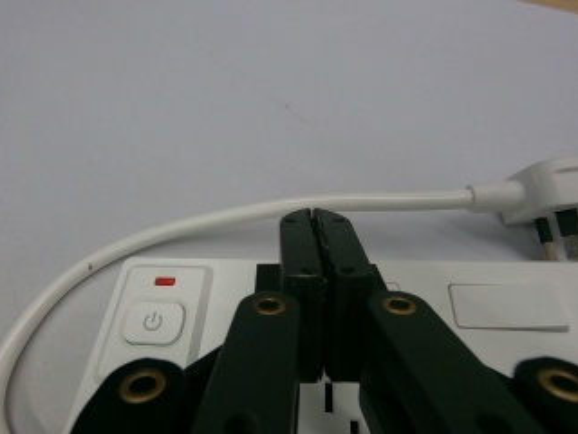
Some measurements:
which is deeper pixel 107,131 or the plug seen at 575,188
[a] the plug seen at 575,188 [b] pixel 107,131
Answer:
b
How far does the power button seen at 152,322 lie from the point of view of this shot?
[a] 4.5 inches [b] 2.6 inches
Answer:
a
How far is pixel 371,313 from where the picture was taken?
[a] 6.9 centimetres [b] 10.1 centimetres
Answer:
a
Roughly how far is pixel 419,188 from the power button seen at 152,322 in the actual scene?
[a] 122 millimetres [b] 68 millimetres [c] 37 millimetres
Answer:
a
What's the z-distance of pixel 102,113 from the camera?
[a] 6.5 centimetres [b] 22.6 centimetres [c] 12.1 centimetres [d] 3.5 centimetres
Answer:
b
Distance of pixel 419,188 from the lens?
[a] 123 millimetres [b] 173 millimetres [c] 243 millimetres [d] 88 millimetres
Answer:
b
